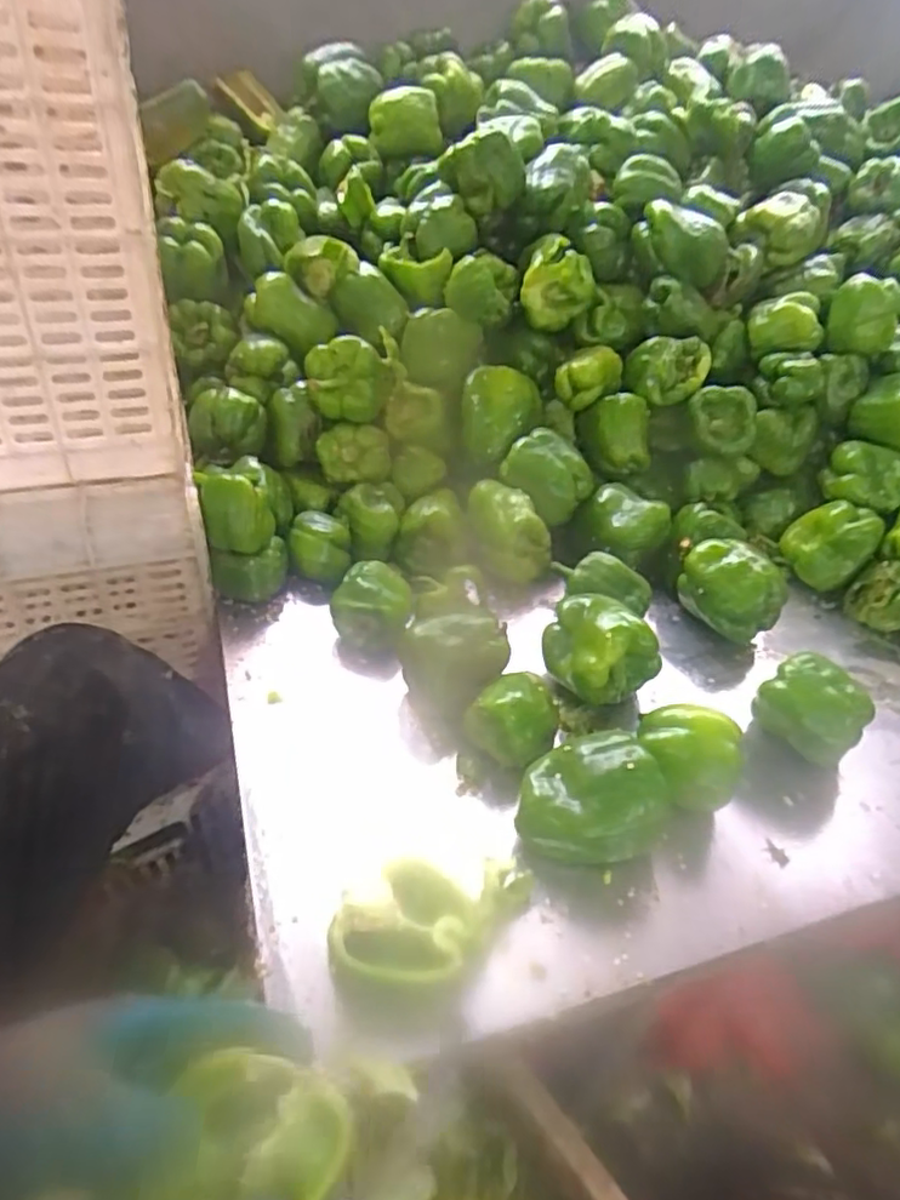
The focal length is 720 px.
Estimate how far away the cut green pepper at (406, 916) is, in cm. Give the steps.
Endpoints: (329, 925), (486, 925)
True size ≈ 10.5 cm
Size in pixels = 486 − 329 = 157 px
Depth = focal length × true size ÷ size in pixels = 720 × 10.5 ÷ 157 = 48.2 cm
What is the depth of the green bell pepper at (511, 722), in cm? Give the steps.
Endpoints: (511, 672), (511, 771)
True size ≈ 8.6 cm
Size in pixels = 771 − 672 = 99 px
Depth = focal length × true size ÷ size in pixels = 720 × 8.6 ÷ 99 = 62.5 cm
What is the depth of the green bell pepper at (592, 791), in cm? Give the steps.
Endpoints: (517, 805), (670, 805)
True size ≈ 11.9 cm
Size in pixels = 670 − 517 = 153 px
Depth = focal length × true size ÷ size in pixels = 720 × 11.9 ÷ 153 = 56.0 cm
